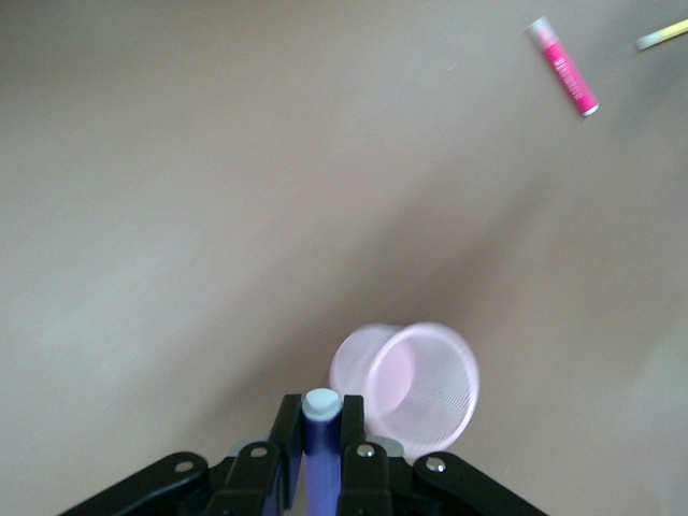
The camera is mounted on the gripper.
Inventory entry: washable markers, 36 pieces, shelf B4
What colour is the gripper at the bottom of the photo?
black
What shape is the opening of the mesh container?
round
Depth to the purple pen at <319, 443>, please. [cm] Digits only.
15
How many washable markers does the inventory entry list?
36 pieces
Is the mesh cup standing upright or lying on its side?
lying on its side
